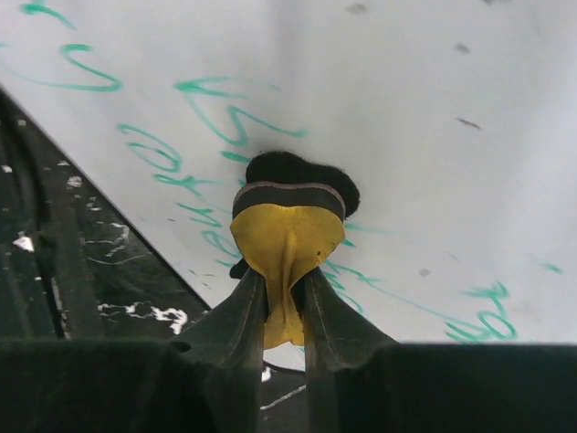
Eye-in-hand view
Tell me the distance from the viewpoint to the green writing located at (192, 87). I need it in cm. 12.9 centimetres
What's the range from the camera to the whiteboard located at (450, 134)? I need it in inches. 4.1 inches
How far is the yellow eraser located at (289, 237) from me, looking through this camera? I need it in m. 0.122 metres
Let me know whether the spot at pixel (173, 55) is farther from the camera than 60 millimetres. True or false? True
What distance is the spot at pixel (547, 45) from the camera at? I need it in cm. 8.2 centimetres
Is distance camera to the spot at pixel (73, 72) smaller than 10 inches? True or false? True
